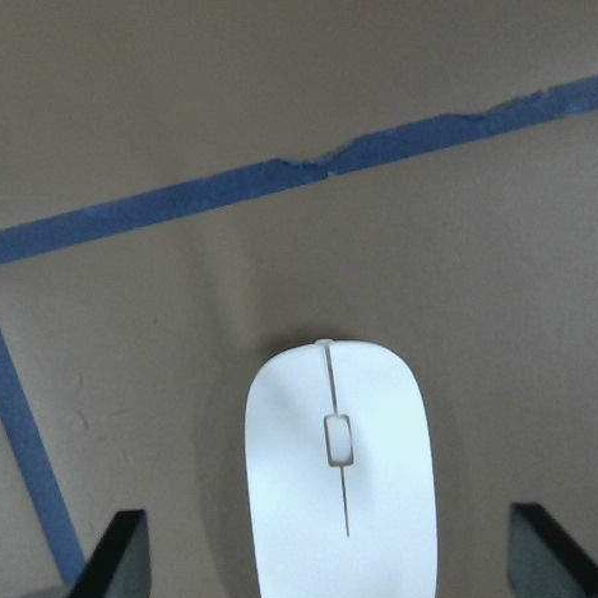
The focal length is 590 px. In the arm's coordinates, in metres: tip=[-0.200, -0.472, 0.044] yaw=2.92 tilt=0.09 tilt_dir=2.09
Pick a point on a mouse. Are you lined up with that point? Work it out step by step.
Mouse: pixel (338, 496)
Going straight down, the gripper lands at: (314, 480)
Error right in the image ≈ 0.007 m
Error up in the image ≈ -0.006 m
Image right, in the arm's axes = (cos(yaw), sin(yaw)) = (cos(2.92), sin(2.92)) = (-0.976, 0.220)
Image up, in the arm's axes = (-sin(yaw), cos(yaw)) = (-0.220, -0.976)
Move = error right × image right + error up × image up = 0.007 × (-0.976, 0.220) + (-0.006) × (-0.220, -0.976) = (-0.006, 0.007) m
Target = tip + move = (-0.200, -0.472) + (-0.006, 0.007) = (-0.206, -0.465) m
Distance to move = √((-0.006)² + 0.007²) = 0.009 m
Lined up (within 0.02 m)? 0.009 < 0.02, so yes
